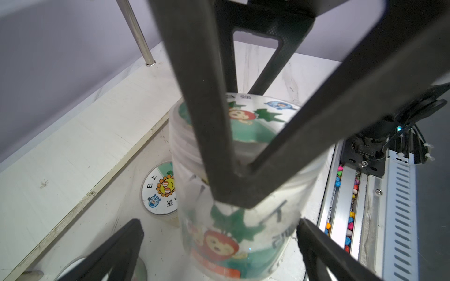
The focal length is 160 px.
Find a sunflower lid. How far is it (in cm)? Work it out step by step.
Location: (158, 196)
Edges: (155, 167), (160, 215)
Size in pixels = √((160 - 155)² + (215 - 167)²) = 48 px
Physical size ≈ 7.0 cm
Depth = focal length × physical size / size in pixels = 160 × 7.0 / 48 = 23.3 cm
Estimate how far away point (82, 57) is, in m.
0.499
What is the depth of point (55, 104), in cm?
48.8
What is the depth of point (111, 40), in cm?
55.1
